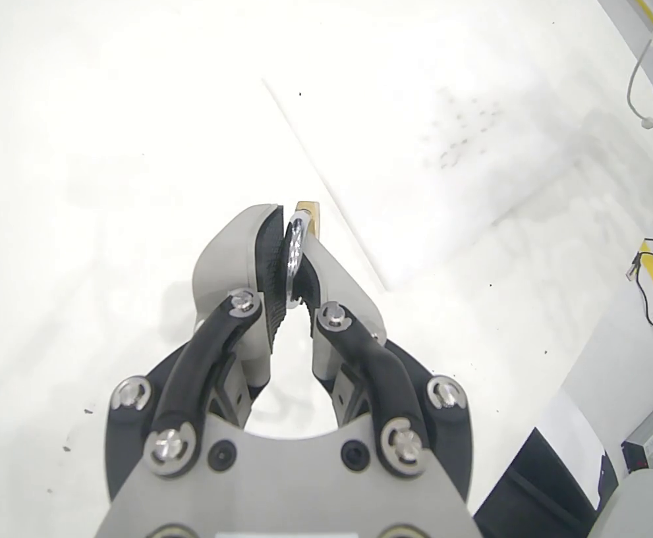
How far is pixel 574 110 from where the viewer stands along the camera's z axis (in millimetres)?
365

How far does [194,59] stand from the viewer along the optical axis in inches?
8.31

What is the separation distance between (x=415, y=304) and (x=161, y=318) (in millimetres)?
190

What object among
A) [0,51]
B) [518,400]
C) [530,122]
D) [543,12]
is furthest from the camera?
[543,12]

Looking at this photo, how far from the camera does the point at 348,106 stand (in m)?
0.254

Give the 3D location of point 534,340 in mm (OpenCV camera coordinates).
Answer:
(193, 67, 312)

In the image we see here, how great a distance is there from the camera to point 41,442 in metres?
0.168

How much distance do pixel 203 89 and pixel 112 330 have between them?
0.583 ft

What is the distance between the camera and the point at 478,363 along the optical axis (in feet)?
0.936

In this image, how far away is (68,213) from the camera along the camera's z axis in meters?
0.178

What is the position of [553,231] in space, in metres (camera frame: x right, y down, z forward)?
(0.231, -0.038, 0.332)

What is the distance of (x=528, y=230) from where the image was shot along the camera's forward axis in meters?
0.318

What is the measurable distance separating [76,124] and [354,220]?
20.7 cm

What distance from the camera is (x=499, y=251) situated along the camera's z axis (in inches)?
11.90

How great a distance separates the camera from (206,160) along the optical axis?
21.1cm

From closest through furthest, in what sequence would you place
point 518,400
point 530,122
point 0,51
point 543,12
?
1. point 0,51
2. point 518,400
3. point 530,122
4. point 543,12

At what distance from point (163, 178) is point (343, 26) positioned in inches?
8.20

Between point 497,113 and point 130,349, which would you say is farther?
point 497,113

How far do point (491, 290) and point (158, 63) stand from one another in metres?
0.331

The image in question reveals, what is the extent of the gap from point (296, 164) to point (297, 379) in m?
0.157

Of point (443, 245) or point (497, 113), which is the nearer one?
point (443, 245)

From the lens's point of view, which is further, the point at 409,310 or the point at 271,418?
the point at 409,310

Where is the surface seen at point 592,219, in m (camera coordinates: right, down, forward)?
(0.295, -0.054, 0.359)
